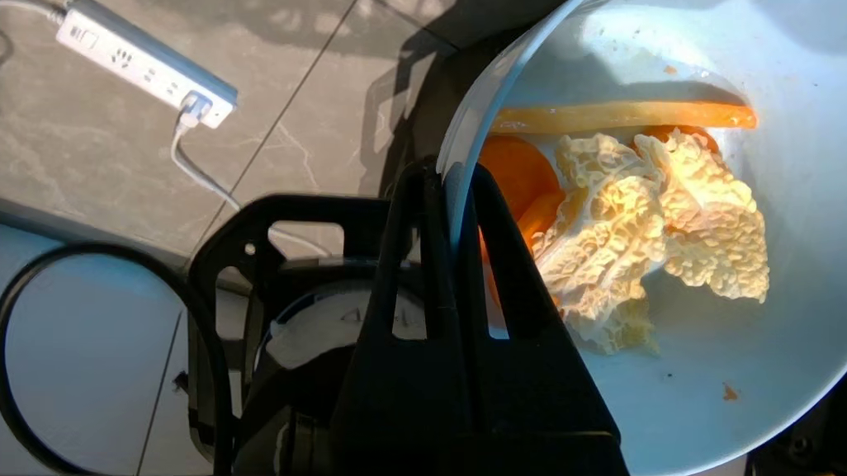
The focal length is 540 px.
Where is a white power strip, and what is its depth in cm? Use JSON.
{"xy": [98, 35], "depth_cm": 60.8}
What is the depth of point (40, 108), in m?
0.72
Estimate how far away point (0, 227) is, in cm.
87.0
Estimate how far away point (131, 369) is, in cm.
83.5
